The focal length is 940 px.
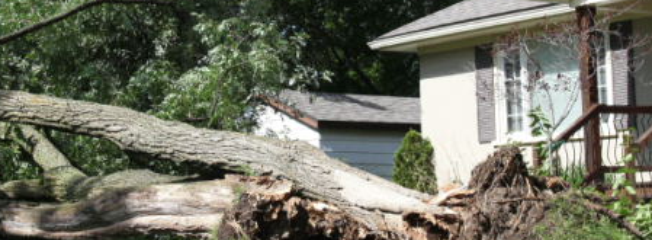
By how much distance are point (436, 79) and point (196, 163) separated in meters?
8.65

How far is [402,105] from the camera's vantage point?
20.4m

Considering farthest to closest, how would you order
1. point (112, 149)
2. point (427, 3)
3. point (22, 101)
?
point (427, 3) → point (112, 149) → point (22, 101)

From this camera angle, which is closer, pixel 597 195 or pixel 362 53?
pixel 597 195

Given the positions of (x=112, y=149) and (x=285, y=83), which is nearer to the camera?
(x=112, y=149)

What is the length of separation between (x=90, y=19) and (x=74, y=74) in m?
0.73

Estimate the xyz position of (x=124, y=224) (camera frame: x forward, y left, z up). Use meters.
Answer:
(6.43, 1.39, -0.72)

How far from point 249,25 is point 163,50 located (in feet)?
4.16

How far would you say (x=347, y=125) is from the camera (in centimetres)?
1819

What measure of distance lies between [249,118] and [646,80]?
5381mm

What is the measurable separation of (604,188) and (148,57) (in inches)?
243

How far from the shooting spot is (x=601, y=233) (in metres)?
5.77

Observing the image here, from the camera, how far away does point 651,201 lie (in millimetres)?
10418

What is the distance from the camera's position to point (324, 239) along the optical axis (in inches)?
240

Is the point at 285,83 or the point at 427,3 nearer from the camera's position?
the point at 285,83

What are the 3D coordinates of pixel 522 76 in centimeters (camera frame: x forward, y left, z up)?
(1342, -270, 61)

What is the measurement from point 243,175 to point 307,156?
0.45m

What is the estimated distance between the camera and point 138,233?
6436mm

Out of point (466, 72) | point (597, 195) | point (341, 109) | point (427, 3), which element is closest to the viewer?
point (597, 195)

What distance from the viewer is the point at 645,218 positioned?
9.05m

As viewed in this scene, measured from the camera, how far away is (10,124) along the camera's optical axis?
28.0 ft

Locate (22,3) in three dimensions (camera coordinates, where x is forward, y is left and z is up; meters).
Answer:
(10.44, 3.45, 1.32)

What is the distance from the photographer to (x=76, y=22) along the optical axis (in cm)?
1116
